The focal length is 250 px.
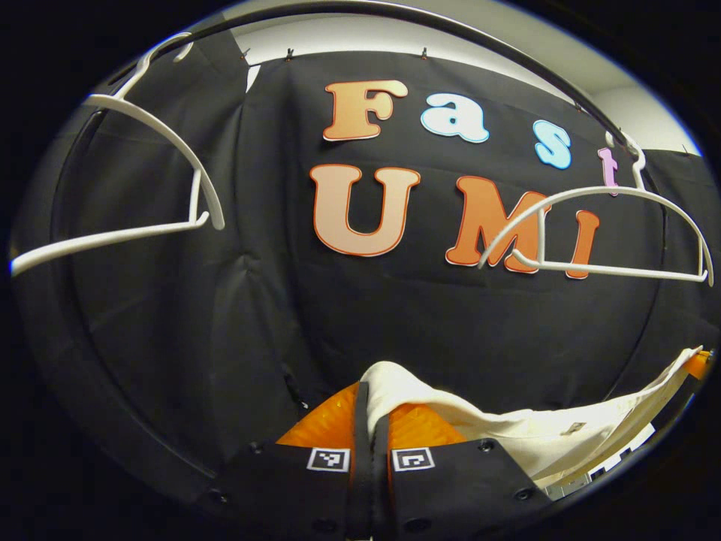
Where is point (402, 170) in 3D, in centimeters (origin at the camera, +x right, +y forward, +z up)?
(12.4, 66.4, 34.3)

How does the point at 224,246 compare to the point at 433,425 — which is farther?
the point at 224,246

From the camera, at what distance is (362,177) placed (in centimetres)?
68.3

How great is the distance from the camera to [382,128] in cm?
65.5

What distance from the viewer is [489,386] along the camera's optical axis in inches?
30.85

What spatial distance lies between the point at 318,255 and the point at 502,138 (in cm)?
79.7

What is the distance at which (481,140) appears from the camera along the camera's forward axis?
0.621 metres

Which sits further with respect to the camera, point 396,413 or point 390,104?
point 390,104

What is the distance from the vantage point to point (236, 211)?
0.660 metres

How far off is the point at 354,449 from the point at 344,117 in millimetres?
887

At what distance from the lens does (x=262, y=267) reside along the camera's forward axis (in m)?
0.758

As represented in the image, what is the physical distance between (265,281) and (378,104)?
2.625 ft

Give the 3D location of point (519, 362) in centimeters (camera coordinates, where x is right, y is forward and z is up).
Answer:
(61.9, 72.5, -40.8)

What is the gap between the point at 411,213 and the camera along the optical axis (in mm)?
685

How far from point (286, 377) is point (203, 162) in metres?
0.948

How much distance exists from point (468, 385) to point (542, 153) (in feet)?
3.513

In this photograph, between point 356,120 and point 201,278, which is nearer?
point 201,278

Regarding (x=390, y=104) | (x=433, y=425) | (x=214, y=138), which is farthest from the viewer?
(x=390, y=104)

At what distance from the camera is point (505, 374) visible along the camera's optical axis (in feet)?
2.469

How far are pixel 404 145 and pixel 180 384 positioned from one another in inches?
40.75

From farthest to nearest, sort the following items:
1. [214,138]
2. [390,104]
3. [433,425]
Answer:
[390,104] → [214,138] → [433,425]

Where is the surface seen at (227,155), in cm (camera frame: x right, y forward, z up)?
(-42.2, 59.0, 41.2)

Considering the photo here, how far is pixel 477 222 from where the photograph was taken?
0.661 meters
